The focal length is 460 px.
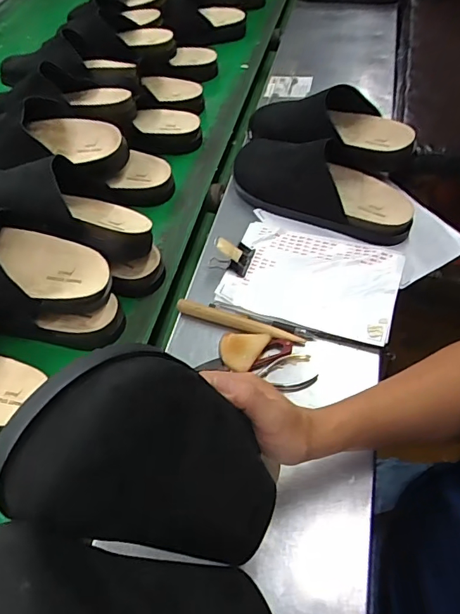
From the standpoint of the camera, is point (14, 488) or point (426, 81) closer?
point (14, 488)

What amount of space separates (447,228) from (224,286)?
322 millimetres

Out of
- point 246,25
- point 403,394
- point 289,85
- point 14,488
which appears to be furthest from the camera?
point 246,25

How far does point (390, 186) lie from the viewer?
650 mm

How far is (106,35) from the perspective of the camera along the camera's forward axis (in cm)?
89.5

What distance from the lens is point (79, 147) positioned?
2.335 feet

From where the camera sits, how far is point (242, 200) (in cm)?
69.3

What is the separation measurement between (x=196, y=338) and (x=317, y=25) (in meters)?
0.856

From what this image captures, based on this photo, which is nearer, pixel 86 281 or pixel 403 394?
pixel 403 394

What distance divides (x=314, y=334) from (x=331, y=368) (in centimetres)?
4.5

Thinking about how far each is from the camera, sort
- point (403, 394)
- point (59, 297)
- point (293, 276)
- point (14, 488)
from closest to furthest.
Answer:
1. point (14, 488)
2. point (403, 394)
3. point (59, 297)
4. point (293, 276)

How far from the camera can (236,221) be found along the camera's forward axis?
0.669m

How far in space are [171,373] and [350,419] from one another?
0.635ft

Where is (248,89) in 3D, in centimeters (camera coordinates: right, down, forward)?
(3.9, -46.7, 99.5)

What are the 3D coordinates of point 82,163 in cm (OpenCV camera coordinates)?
(-21.6, -21.1, 68.2)

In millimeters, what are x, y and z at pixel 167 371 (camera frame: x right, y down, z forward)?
(-36, 37, 267)

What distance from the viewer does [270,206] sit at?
2.288 ft

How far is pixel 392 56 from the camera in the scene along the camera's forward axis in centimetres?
94.8

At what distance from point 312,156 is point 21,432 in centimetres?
56.2

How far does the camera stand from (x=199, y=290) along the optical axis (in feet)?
2.101

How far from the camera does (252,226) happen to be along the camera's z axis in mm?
647

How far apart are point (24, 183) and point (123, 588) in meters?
0.463
